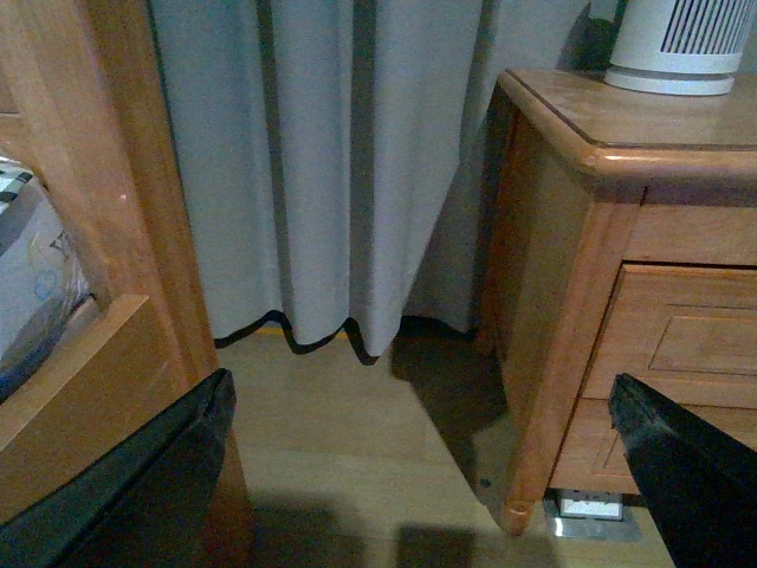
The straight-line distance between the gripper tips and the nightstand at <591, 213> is 31cm.
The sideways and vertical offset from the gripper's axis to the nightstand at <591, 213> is 15cm right and 6cm down.
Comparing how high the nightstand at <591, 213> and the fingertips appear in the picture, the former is higher.
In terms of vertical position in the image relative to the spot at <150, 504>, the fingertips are further up.
